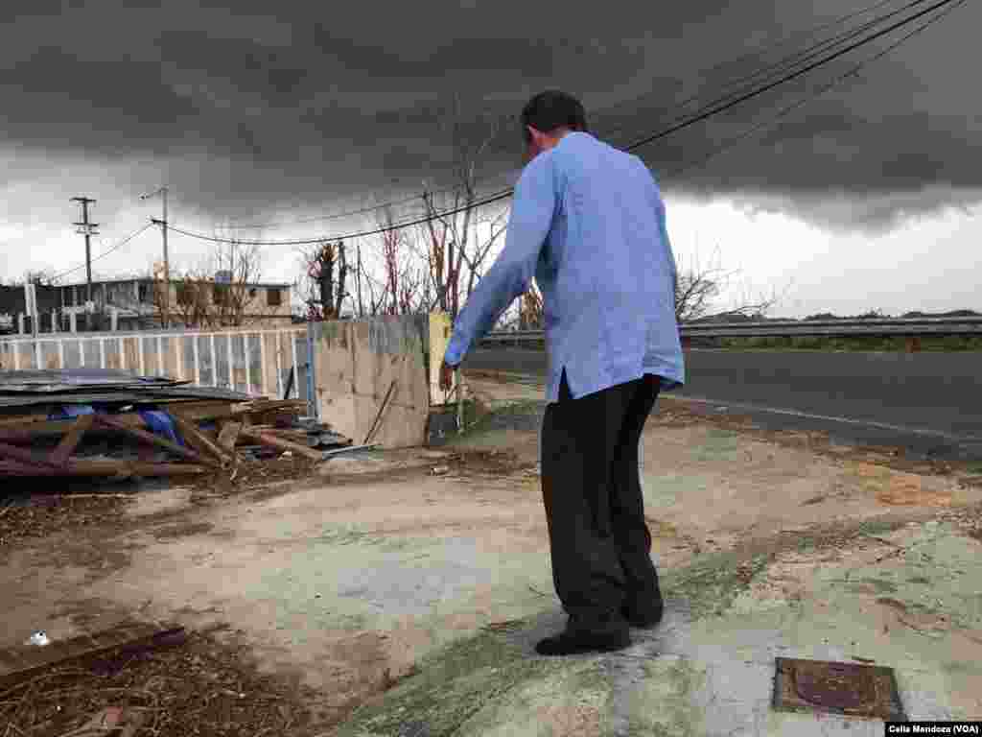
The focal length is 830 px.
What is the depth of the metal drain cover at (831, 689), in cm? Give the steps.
Edges: (772, 683), (901, 694)
Actual span ≈ 33.0 cm
Span in the image = √((901 - 772)² + (694 - 683)²) = 129 px
Distance = focal length × actual span / span in the image = 830 × 33.0 / 129 = 212.3 cm
